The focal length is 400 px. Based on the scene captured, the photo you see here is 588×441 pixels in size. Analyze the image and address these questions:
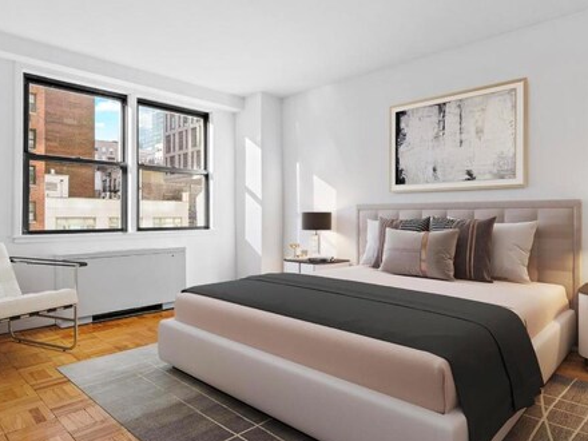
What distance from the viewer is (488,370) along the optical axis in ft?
5.68

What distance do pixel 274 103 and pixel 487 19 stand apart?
302 cm

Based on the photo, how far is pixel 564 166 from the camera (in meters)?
3.22

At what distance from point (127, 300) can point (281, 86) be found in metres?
3.16

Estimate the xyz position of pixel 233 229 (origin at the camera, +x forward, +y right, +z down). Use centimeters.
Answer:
(596, -86, 13)

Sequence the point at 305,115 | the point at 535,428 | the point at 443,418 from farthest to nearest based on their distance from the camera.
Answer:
1. the point at 305,115
2. the point at 535,428
3. the point at 443,418

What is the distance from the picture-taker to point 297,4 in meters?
3.20

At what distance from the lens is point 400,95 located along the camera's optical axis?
4.33 m

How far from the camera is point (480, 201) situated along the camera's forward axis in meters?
3.70

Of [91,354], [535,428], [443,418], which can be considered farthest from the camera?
[91,354]

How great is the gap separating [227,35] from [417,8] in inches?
67.6

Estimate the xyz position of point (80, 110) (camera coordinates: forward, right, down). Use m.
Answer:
(4.72, -2.35, -1.23)

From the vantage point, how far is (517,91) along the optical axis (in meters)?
3.45

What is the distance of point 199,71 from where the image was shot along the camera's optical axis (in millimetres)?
4794

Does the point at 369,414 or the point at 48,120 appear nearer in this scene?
the point at 369,414

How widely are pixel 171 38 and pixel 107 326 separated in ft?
9.64

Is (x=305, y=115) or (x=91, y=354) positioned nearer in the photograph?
(x=91, y=354)

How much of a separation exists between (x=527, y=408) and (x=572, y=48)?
9.32 feet

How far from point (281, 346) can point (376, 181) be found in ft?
9.19

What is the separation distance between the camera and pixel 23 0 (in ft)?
10.8

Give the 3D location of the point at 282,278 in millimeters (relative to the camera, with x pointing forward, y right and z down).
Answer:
(3222, -81, 460)

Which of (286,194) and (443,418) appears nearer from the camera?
(443,418)

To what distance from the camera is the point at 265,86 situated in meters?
5.24
